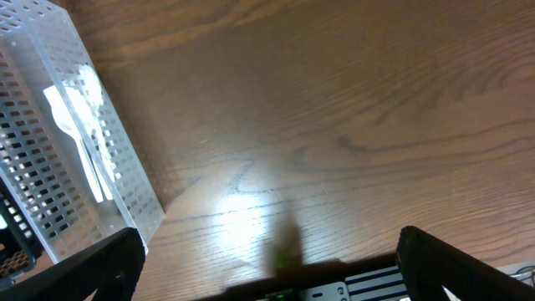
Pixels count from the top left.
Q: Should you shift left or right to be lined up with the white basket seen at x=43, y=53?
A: left
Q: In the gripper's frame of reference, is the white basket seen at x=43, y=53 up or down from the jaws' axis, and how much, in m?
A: up by 0.05
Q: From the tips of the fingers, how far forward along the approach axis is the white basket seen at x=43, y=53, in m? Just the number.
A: 0.22
